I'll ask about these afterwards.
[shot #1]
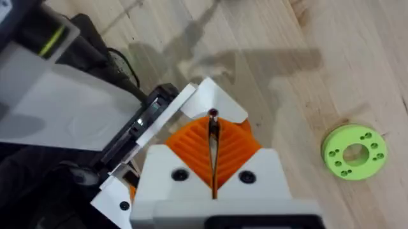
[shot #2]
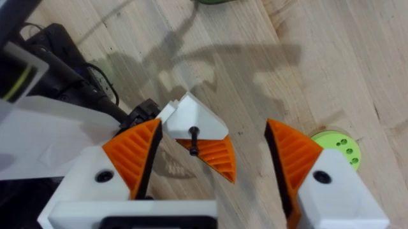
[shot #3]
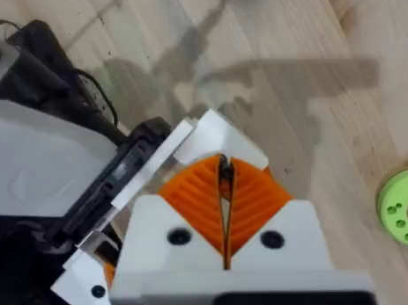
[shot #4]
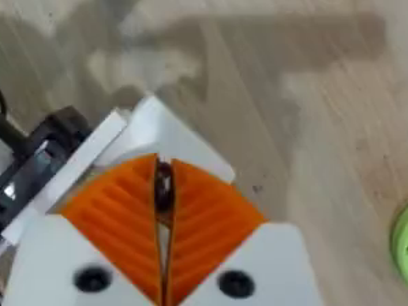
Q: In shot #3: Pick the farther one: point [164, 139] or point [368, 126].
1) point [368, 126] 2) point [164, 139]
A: 1)
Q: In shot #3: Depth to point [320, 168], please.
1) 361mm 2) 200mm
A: 1)
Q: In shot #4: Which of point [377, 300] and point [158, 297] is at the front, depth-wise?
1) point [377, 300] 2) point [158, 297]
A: 2)
